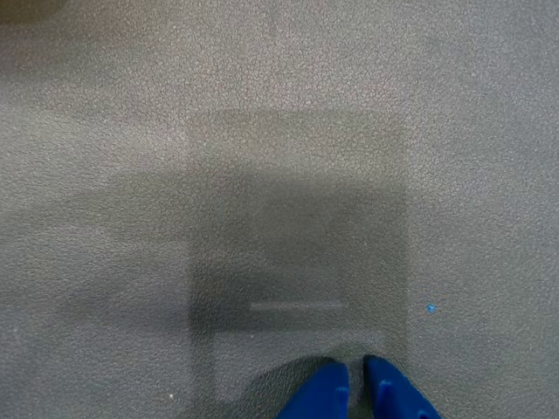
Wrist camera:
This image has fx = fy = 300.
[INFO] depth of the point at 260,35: 8.5 centimetres
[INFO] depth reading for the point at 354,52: 8.6 centimetres
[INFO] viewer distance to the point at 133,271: 8.5 centimetres
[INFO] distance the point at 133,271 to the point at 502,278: 10.7 centimetres
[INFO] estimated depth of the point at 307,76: 8.6 centimetres
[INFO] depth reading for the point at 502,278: 8.9 centimetres
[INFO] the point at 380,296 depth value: 8.8 centimetres
